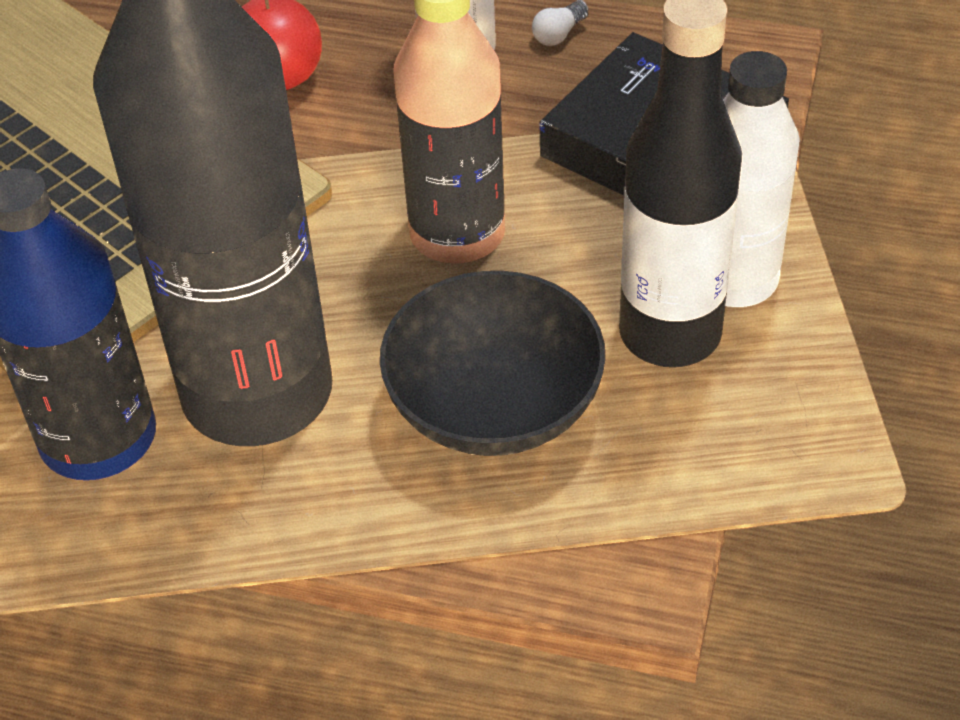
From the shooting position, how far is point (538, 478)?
0.909 meters

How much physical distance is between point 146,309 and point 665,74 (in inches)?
13.70

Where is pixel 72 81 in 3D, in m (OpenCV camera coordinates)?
(-0.273, -0.186, 1.119)

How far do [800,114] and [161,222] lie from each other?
475 mm

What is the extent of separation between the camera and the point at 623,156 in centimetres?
102.5

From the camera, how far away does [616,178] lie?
1039 mm

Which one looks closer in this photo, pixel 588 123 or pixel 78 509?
pixel 78 509

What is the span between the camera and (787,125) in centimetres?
89.8

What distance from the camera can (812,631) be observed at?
1.747 m

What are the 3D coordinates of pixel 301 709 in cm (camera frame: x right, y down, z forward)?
(-18.2, 35.7, 171.0)

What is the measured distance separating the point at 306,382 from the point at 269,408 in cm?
2.5

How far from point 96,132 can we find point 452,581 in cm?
41.2

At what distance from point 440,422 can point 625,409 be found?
0.104m

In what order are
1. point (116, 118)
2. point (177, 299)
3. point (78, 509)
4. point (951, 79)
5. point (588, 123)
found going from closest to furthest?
point (116, 118) → point (177, 299) → point (78, 509) → point (588, 123) → point (951, 79)

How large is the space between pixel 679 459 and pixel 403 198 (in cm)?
26.1

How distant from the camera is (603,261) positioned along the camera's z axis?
1011mm

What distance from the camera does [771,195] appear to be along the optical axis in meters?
0.917

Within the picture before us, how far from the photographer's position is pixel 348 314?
0.991 meters

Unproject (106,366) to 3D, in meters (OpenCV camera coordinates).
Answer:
(-0.193, 0.003, 0.863)

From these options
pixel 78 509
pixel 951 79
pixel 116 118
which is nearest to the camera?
pixel 116 118

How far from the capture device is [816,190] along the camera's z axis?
2167mm

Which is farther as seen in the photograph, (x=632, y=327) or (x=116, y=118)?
(x=632, y=327)
